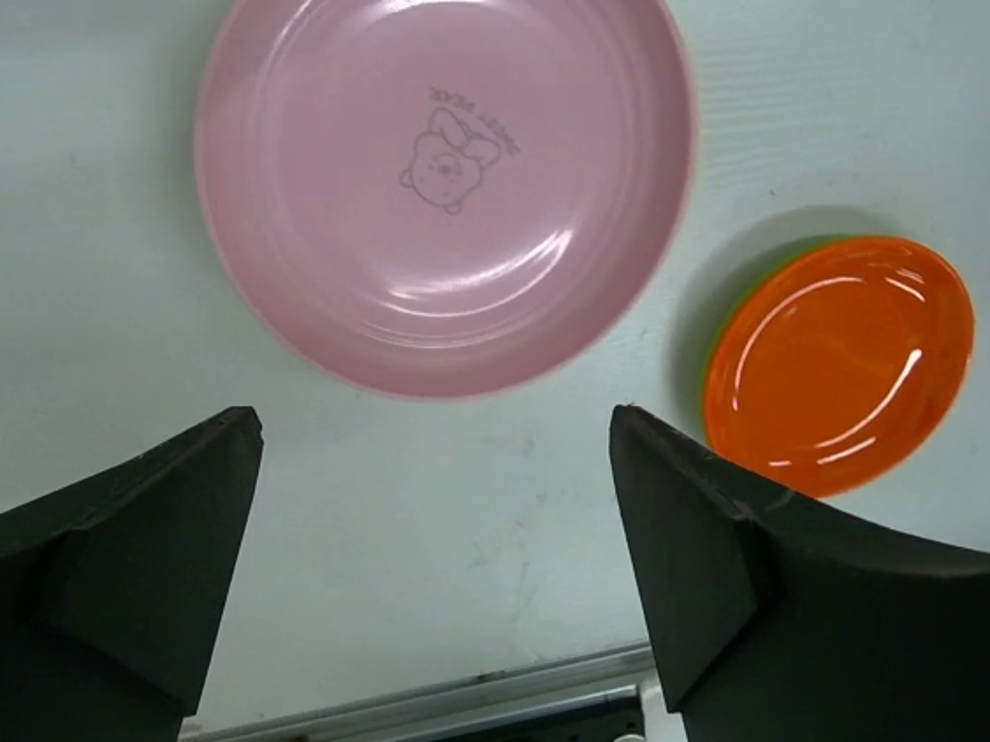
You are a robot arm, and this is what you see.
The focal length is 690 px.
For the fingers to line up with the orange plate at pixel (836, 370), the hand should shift 0.211 m right.
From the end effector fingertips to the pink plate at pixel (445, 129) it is 0.186 m.
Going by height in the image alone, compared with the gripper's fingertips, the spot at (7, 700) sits lower.
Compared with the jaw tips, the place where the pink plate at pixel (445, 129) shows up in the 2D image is higher.
